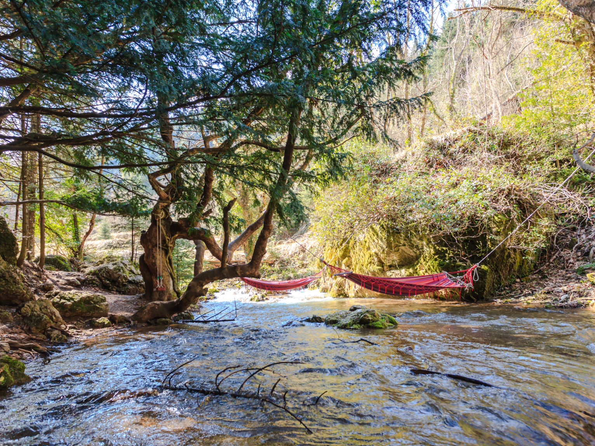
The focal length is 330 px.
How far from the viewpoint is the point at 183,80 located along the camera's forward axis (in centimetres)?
250

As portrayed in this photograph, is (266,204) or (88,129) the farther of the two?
(266,204)

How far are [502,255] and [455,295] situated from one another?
1.17m

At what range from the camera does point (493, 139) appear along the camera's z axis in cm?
739

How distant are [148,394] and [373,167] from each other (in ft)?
22.8

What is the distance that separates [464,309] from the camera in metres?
5.08

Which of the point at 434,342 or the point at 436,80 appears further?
the point at 436,80

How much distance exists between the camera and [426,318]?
15.3 feet

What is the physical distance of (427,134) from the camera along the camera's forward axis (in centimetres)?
857

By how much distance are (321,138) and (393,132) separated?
9.43 meters

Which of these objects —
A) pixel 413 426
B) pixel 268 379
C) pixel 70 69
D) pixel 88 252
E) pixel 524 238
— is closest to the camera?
pixel 413 426

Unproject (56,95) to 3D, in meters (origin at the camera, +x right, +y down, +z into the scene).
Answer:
(-2.35, -1.24, 3.32)

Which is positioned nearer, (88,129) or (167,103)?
(167,103)

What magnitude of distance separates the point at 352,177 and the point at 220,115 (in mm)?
5084

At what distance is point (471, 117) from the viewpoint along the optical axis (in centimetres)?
775

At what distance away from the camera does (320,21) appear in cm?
340

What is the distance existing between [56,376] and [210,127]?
90.1 inches

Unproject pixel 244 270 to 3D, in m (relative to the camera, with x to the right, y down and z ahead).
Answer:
(-0.68, 0.62, 4.25)

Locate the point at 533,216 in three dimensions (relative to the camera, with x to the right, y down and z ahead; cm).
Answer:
(440, -11, 602)

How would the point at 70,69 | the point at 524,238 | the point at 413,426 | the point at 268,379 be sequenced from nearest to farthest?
the point at 413,426 → the point at 70,69 → the point at 268,379 → the point at 524,238

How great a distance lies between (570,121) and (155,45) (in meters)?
7.11

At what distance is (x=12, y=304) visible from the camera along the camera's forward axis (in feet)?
13.3

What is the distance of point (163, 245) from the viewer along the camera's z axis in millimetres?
5947
